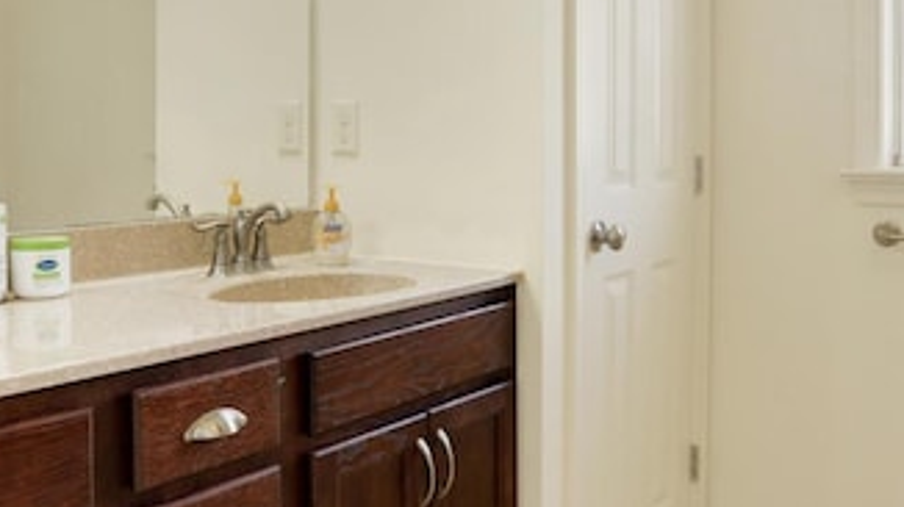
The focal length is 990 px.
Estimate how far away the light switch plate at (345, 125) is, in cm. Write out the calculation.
Edges: (346, 100), (345, 157)
Actual span ≈ 12.9 cm
Span in the image = √((346 − 345)² + (157 − 100)²) = 57 px
Distance = focal length × actual span ÷ span in the image = 990 × 12.9 ÷ 57 = 224.1 cm
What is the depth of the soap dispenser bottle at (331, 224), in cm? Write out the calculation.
Edges: (333, 185), (333, 264)
Actual span ≈ 17.0 cm
Span in the image = 264 − 185 = 79 px
Distance = focal length × actual span ÷ span in the image = 990 × 17.0 ÷ 79 = 213.0 cm
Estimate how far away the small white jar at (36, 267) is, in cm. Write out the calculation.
Edges: (40, 234), (40, 299)
Actual span ≈ 10.9 cm
Span in the image = 299 − 234 = 65 px
Distance = focal length × actual span ÷ span in the image = 990 × 10.9 ÷ 65 = 166.0 cm
